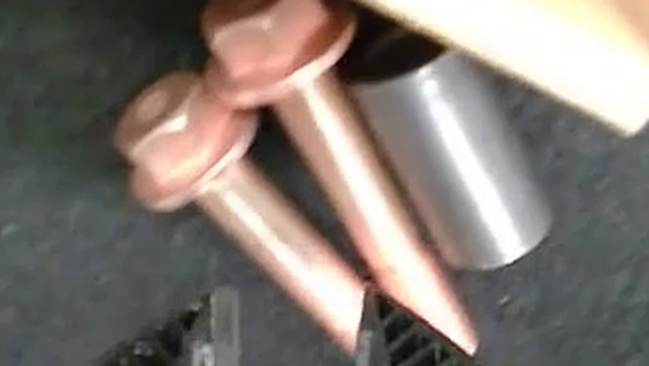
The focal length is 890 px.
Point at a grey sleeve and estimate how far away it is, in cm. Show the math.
Location: (453, 162)
Edges: (382, 27), (513, 261)
Span in the image = sqrt((513 - 382)**2 + (261 - 27)**2) = 268 px
Real span ~ 3.6 cm
Depth = focal length * real span / span in the image = 890 * 3.6 / 268 = 12.0 cm
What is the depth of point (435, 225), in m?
0.122
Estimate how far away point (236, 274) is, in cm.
13.9
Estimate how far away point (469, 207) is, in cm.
11.7
